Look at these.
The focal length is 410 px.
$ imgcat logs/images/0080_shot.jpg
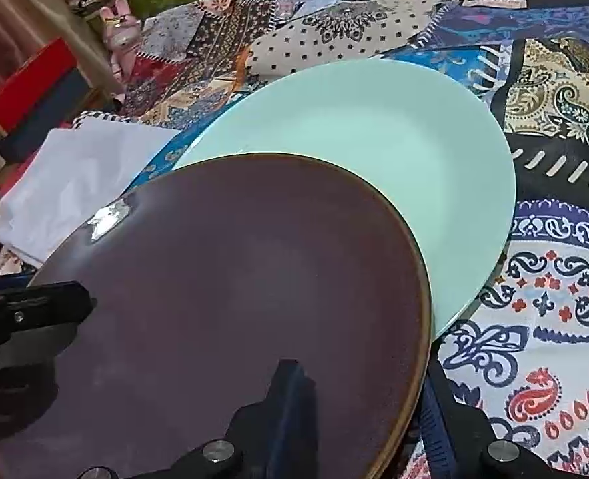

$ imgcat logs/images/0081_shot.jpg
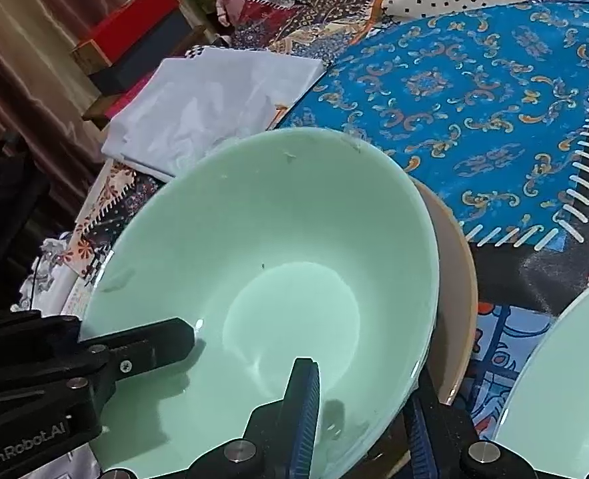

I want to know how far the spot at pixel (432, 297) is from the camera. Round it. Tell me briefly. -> Somewhere near 10cm.
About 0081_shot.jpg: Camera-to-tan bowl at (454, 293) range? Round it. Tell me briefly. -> 11cm.
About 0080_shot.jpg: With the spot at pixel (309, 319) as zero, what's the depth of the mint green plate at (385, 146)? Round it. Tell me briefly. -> 6cm, approximately.
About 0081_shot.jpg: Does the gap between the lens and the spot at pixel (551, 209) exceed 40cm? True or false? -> False.
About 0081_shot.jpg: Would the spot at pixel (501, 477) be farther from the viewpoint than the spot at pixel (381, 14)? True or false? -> False.
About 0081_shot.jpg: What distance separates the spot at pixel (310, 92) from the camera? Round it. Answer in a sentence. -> It's 32cm away.
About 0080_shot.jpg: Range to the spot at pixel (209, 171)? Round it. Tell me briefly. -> 20cm from the camera.
